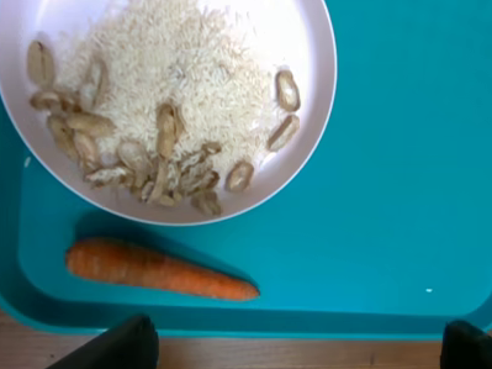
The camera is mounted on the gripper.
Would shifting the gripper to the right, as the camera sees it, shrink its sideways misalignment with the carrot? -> no
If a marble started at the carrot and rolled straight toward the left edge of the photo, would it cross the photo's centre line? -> no
